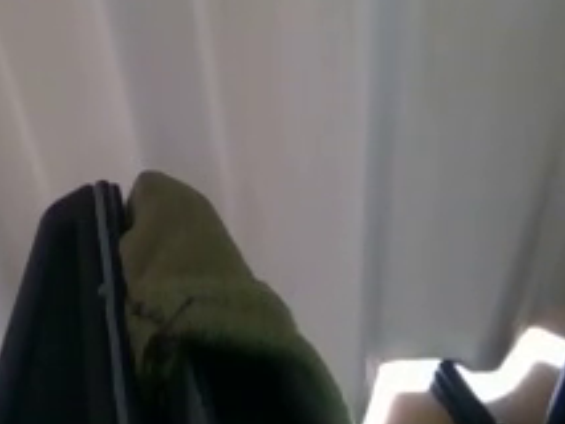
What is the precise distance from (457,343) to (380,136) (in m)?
0.453

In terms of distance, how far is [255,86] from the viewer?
0.797 metres

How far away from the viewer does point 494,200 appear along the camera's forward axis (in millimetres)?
1037

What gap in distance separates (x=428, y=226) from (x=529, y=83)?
7.93 inches

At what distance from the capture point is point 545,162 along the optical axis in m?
1.010

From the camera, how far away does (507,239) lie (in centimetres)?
109.4

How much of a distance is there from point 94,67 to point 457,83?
378mm

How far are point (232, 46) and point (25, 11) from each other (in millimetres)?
188

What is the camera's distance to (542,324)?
1.279 metres

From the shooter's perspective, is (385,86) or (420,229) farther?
(420,229)

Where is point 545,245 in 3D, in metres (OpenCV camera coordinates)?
(0.296, 0.041, 1.127)

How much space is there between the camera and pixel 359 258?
95.5 centimetres

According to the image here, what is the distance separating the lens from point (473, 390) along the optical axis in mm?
1259

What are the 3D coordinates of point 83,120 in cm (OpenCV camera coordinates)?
(-16.7, -7.8, 72.5)

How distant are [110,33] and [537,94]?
460mm

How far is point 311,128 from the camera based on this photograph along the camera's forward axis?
83.5 centimetres

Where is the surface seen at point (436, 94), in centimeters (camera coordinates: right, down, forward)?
(14.0, -11.3, 90.8)

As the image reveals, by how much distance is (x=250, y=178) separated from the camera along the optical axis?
2.879 feet

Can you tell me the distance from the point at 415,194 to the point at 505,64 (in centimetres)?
17.1
